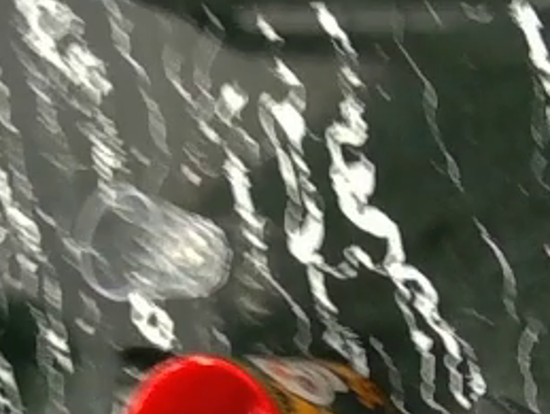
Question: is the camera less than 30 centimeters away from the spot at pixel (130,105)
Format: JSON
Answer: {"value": false}

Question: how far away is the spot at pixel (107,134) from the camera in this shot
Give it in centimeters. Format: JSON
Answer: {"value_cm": 60}

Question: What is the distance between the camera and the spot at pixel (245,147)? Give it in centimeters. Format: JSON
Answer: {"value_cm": 53}

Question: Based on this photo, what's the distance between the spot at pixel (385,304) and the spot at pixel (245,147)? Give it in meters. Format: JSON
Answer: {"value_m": 0.14}

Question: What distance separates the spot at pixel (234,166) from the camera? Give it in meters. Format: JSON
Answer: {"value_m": 0.53}

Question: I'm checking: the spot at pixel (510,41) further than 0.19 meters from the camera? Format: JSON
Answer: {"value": true}

